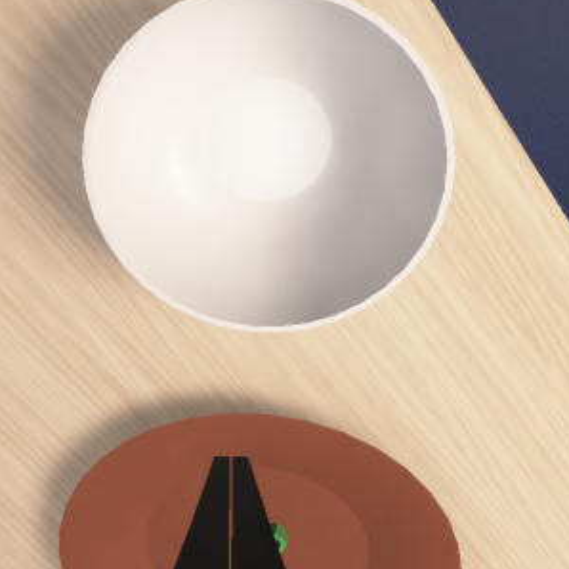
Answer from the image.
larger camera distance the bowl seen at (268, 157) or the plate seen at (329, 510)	plate
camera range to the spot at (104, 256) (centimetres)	34
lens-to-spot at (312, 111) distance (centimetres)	30
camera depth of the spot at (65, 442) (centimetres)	40
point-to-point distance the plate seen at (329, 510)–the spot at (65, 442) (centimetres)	17
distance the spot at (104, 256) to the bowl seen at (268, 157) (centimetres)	11
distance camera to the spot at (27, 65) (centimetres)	29
